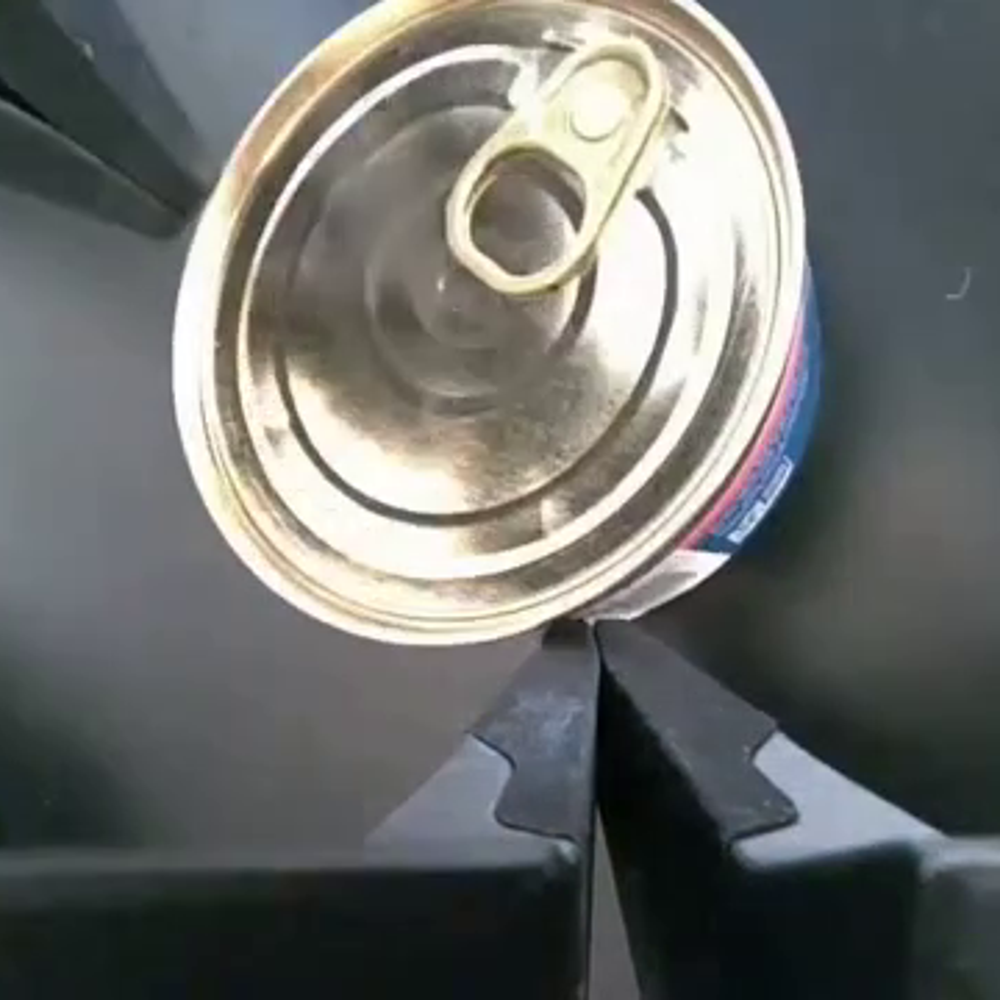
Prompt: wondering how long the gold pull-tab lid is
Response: 30 millimetres.

